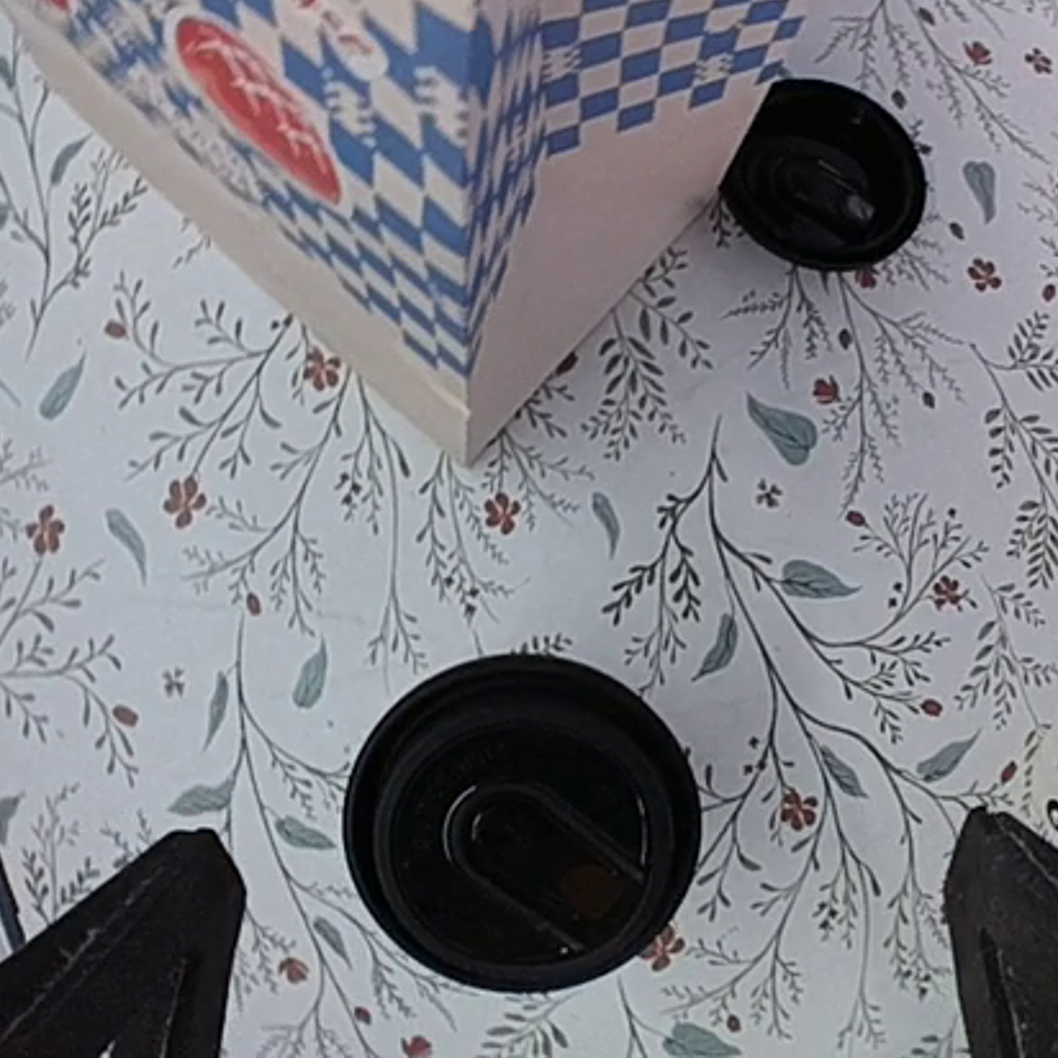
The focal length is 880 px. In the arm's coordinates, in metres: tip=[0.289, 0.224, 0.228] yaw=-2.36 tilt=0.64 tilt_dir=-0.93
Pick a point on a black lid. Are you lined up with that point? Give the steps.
Black lid: pixel (525, 794)
Going straight down, the gripper lands at: (542, 748)
Error right in the picture ≈ -0.004 m
Error up in the picture ≈ -0.011 m
Picture right, in the arm's axes = (cos(yaw), sin(yaw)) = (cos(-2.36), sin(-2.36)) = (-0.710, -0.704)
Picture up, in the arm's axes = (-sin(yaw), cos(yaw)) = (0.704, -0.710)
Move = error right * picture right + error up * picture up = -0.004 * (-0.710, -0.704) + (-0.011) * (0.704, -0.710) = (-0.005, 0.011) m
New position = tip + move = (0.289, 0.224) + (-0.005, 0.011) = (0.284, 0.235) m
Distance to move = sqrt((-0.005)^2 + 0.011^2) = 0.012 m
Lined up (within 0.02 m)? 0.012 < 0.02, so yes
